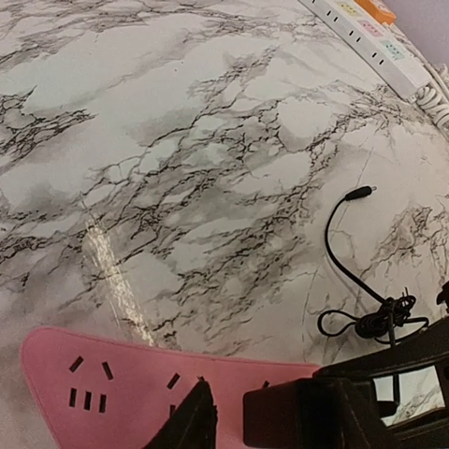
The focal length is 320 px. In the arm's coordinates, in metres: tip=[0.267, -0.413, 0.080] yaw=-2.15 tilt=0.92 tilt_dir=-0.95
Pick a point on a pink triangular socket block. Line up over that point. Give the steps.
Pink triangular socket block: at (130, 393)
Going straight down, the gripper lands at: (253, 390)
Gap right in the image: about -0.045 m
Gap up in the image: about -0.007 m
Image right, in the arm's axes = (cos(yaw), sin(yaw)) = (cos(-2.15), sin(-2.15)) = (-0.547, -0.837)
Image up, in the arm's axes = (-sin(yaw), cos(yaw)) = (0.837, -0.547)
Move = gap right * image right + gap up * image up = -0.045 * (-0.547, -0.837) + (-0.007) * (0.837, -0.547) = (0.019, 0.041) m
Goal = tip + move = (0.267, -0.413) + (0.019, 0.041) = (0.286, -0.372) m
Distance to move = sqrt(0.019^2 + 0.041^2) = 0.045 m
Lined up before the move (within 0.02 m)? 0.045 >= 0.02, so no
